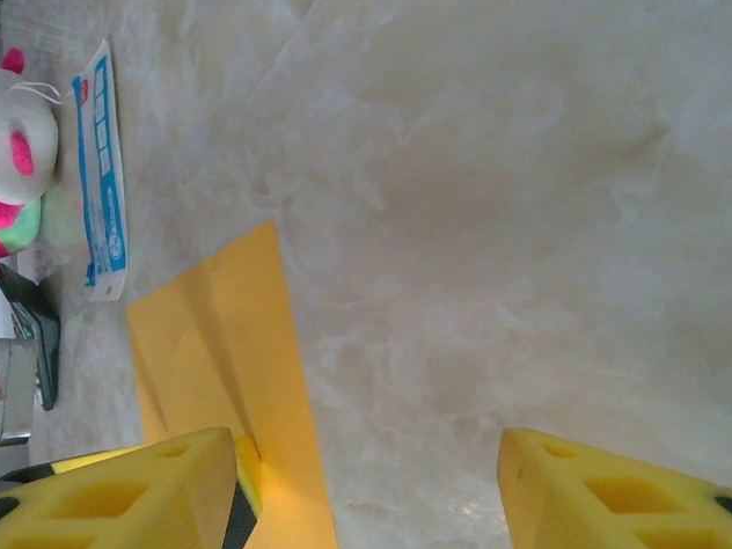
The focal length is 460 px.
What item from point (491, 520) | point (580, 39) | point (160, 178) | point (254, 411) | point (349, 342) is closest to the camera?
point (580, 39)

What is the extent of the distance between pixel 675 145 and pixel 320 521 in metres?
0.185

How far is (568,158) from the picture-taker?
118 millimetres

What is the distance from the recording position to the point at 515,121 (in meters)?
0.127

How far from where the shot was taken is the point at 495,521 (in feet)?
0.446

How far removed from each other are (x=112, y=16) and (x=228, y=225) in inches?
8.70

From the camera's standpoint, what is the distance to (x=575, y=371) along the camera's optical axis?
4.68 inches

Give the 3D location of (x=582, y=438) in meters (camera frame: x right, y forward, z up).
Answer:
(0.057, 0.118, -0.043)

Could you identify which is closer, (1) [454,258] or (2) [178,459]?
(2) [178,459]

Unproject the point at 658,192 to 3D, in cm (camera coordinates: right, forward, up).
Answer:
(6.8, 10.5, 1.9)

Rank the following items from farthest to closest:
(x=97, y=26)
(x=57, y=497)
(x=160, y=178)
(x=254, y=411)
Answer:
(x=97, y=26)
(x=160, y=178)
(x=254, y=411)
(x=57, y=497)

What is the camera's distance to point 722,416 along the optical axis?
0.321 feet

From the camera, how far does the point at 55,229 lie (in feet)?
1.514

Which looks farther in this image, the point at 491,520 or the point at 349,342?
the point at 349,342

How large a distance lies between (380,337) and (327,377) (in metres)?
0.035

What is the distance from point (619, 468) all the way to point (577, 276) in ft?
0.187

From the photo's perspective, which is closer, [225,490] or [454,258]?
[225,490]

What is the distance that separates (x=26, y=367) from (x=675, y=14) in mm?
241

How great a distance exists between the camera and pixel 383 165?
16.0 cm

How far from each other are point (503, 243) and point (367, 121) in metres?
0.069

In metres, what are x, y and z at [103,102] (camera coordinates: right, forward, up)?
(-0.194, 0.334, 0.127)

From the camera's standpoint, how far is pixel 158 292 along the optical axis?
29.4 cm

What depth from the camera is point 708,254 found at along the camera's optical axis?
0.324ft
